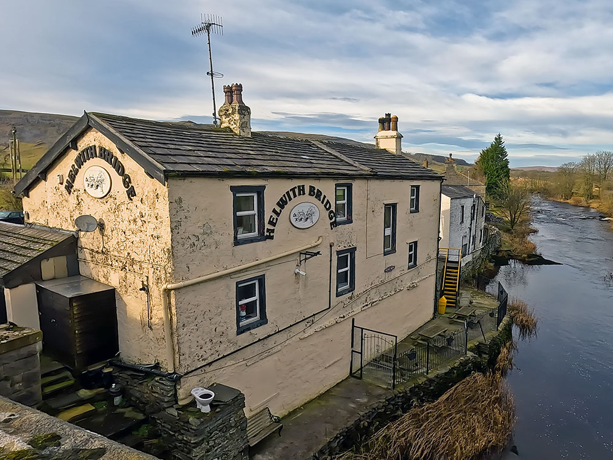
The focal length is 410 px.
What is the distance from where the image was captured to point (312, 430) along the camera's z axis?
34.0 ft

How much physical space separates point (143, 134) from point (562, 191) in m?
87.3

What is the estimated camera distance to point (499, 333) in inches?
709

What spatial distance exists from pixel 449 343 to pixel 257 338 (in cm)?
905

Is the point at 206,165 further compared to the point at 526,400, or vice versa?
the point at 526,400

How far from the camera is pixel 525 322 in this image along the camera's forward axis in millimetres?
21219

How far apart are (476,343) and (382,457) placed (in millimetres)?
8230

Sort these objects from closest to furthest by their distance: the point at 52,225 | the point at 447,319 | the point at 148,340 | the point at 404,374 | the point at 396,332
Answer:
the point at 148,340 < the point at 52,225 < the point at 404,374 < the point at 396,332 < the point at 447,319

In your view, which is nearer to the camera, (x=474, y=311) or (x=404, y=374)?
(x=404, y=374)

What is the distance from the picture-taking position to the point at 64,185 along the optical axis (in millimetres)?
10016

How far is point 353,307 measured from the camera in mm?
13375

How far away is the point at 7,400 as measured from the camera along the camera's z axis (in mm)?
3711

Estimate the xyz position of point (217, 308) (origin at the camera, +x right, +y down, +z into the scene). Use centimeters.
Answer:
(-195, 173, 899)

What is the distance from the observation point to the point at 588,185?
70.2 meters

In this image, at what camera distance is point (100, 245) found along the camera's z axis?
9406 mm

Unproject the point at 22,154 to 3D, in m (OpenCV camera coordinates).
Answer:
(-44.22, -11.78, 63.62)

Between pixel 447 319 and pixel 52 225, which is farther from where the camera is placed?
pixel 447 319

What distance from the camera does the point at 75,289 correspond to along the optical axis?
29.2 feet

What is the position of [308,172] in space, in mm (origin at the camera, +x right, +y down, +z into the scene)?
(41, -1529, 10906)

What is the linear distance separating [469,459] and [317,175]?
9024 mm

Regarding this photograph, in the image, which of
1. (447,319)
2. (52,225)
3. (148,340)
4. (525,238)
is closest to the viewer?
(148,340)

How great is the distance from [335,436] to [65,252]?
7.91 metres

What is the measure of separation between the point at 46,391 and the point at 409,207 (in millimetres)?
12862
